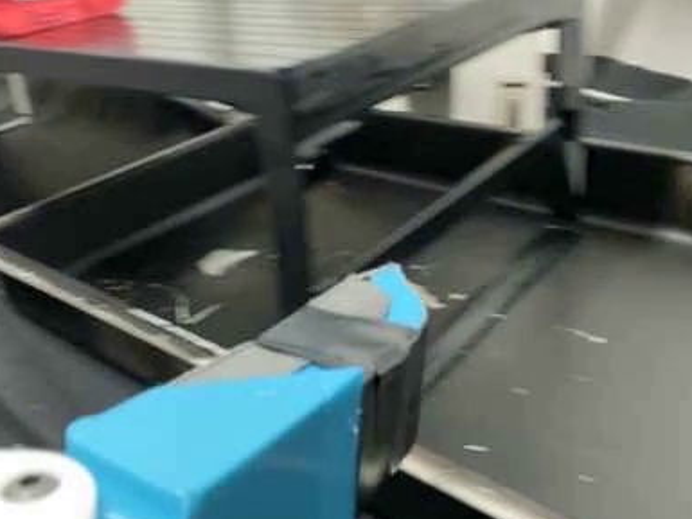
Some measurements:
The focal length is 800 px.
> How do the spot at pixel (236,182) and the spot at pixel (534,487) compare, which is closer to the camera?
The spot at pixel (534,487).
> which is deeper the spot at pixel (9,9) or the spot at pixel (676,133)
The spot at pixel (676,133).
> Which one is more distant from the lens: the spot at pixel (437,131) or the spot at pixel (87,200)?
The spot at pixel (437,131).
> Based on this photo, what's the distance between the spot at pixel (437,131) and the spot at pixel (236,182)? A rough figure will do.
14 cm.
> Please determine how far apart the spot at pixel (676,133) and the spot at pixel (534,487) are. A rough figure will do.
37 cm.
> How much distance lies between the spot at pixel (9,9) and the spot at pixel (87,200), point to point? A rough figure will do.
14 cm.
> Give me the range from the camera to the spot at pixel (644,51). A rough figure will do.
72 cm.
